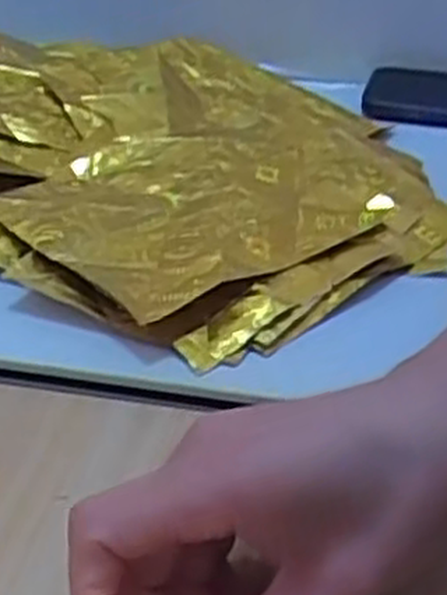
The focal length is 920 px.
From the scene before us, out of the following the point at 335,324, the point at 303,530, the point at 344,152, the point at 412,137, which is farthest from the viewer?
the point at 412,137

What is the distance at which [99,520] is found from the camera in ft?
0.738

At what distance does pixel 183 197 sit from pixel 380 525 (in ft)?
0.805

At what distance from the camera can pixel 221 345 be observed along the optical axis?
0.373 meters

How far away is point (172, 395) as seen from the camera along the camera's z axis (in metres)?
0.356

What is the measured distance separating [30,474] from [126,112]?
26.3 centimetres

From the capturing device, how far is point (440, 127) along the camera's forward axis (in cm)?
60.1

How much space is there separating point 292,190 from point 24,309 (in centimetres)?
14.2

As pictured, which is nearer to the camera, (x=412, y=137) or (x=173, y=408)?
(x=173, y=408)

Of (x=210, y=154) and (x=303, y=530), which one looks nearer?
(x=303, y=530)

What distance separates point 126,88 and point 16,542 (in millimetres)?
315

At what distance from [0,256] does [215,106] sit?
0.607ft

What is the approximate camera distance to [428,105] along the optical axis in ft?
2.028

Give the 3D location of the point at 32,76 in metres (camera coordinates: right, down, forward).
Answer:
(-0.112, -0.130, 0.544)

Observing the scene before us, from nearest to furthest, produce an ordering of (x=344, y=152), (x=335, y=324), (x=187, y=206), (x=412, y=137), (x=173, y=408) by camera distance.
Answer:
(x=173, y=408)
(x=335, y=324)
(x=187, y=206)
(x=344, y=152)
(x=412, y=137)

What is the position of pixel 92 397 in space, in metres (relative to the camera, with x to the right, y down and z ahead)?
(-0.052, 0.039, 0.360)

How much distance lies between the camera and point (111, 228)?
0.426 metres

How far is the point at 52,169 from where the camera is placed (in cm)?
48.1

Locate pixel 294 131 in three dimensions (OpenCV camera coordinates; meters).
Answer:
(0.039, -0.092, 0.529)

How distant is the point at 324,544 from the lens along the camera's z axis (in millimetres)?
230

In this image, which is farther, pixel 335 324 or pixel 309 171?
pixel 309 171

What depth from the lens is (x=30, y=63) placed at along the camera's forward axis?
55.2 centimetres

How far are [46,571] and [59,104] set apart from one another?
313 mm
